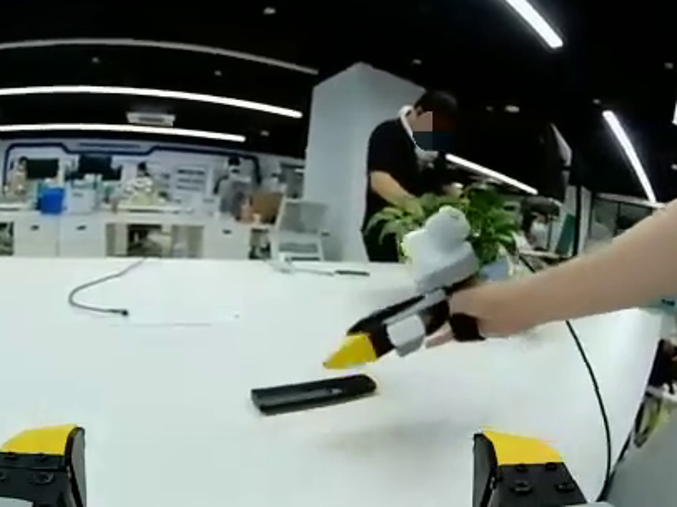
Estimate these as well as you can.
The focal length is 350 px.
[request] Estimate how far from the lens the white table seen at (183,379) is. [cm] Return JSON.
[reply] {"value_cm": 37.1}
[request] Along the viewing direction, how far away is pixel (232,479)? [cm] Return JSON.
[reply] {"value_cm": 23.3}
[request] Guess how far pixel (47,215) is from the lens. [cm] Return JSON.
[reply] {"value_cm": 208.1}
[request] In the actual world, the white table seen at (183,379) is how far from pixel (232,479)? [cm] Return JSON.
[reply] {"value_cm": 17.4}
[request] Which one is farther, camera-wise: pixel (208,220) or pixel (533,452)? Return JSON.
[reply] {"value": "pixel (208,220)"}
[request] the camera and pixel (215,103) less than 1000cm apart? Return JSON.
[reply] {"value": true}
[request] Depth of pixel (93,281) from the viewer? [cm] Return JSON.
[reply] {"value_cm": 67.9}
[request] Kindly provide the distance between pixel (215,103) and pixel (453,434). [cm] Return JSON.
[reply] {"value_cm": 548.4}
